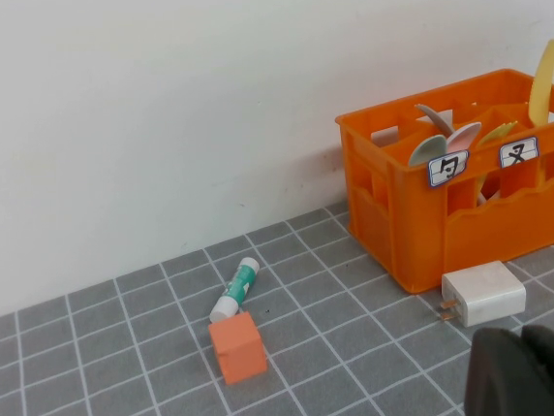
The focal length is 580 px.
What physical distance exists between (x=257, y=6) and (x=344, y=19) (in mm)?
96

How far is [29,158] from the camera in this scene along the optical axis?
1.780 feet

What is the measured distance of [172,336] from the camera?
53.1cm

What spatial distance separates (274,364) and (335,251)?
0.163m

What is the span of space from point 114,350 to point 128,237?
0.429 feet

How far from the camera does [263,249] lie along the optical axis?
63.0 cm

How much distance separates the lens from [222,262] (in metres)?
0.619

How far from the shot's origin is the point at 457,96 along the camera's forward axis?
2.007ft

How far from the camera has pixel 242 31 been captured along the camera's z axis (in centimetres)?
56.5

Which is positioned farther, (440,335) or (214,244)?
(214,244)

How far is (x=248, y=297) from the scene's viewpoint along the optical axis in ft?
1.852

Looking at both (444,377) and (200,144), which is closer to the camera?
(444,377)

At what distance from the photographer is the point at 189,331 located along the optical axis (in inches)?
21.05

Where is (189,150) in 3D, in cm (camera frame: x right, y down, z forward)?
(-8.9, -5.8, 59.8)

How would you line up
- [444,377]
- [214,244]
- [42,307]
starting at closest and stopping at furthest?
[444,377]
[42,307]
[214,244]

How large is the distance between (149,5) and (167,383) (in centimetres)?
32.6

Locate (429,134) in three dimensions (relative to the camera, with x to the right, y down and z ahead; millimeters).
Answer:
(145, -70, 557)

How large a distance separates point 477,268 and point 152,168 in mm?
324

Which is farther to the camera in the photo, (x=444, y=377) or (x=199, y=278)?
(x=199, y=278)

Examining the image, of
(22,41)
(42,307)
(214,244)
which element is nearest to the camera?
(22,41)

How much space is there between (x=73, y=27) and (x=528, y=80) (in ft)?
1.446

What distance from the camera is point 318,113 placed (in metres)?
0.636

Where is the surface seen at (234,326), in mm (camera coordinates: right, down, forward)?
(-34, 97, 476)
